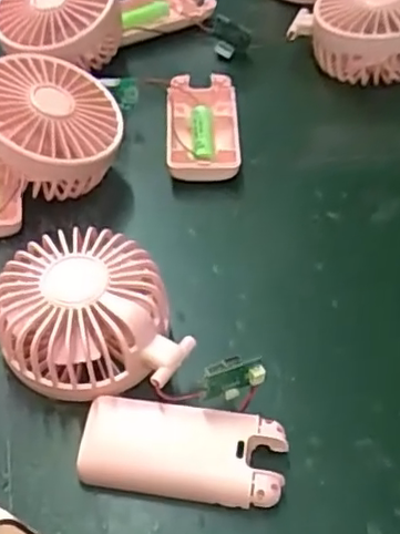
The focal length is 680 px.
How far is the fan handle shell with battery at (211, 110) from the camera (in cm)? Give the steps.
Edges: (212, 74), (212, 182)
Physical size ≈ 7.2 cm
Size in the image = 182 - 74 = 108 px
Depth = focal length * physical size / size in the image = 680 * 7.2 / 108 = 45.3 cm
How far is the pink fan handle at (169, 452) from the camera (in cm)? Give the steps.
Edges: (77, 452), (285, 481)
Physical size ≈ 9.9 cm
Size in the image = sqrt((285 - 77)^2 + (481 - 452)^2) = 210 px
Depth = focal length * physical size / size in the image = 680 * 9.9 / 210 = 32.1 cm
